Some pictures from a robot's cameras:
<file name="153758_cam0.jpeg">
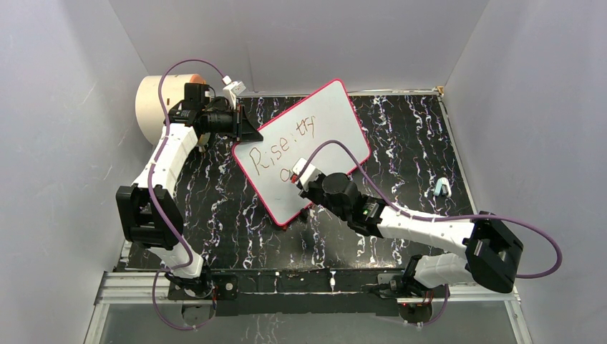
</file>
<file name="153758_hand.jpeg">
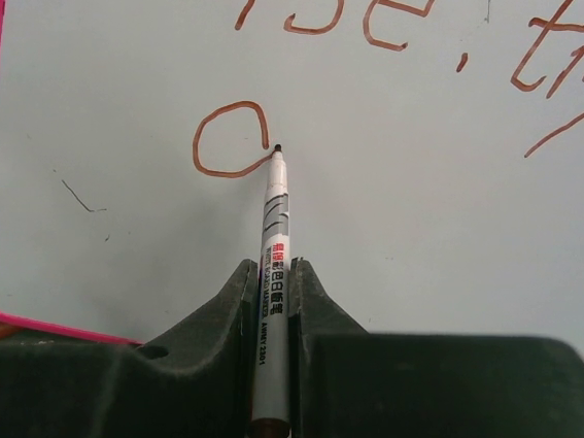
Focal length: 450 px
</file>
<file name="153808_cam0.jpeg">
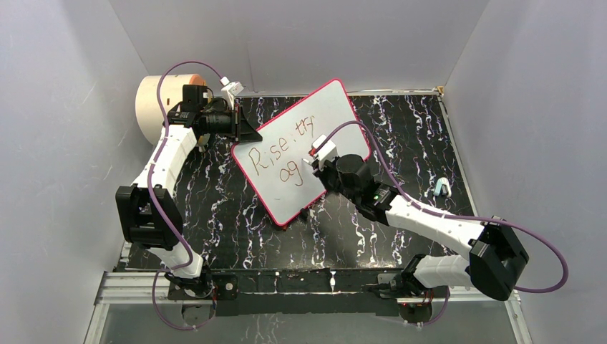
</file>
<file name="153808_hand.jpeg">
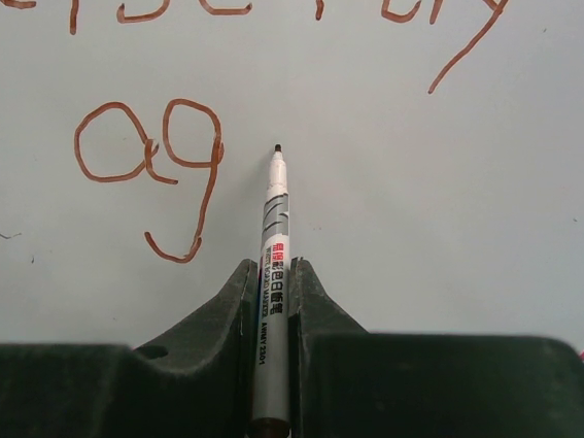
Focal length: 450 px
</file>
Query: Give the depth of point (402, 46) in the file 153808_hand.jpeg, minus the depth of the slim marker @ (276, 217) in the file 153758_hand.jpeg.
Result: 1.1 inches.
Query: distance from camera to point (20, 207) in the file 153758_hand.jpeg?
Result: 8.1 inches.
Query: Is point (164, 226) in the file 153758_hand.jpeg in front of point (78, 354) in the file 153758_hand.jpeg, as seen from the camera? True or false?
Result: False.
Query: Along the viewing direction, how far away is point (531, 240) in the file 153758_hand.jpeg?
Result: 9.8 inches.
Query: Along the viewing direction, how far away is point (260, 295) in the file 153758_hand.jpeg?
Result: 5.0 inches.
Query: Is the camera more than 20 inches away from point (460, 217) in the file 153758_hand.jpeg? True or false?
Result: False.
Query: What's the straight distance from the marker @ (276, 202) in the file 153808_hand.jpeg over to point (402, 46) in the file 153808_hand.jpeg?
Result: 3.5 inches.
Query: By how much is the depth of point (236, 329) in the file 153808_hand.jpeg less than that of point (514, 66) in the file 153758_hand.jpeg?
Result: 4.3 inches.
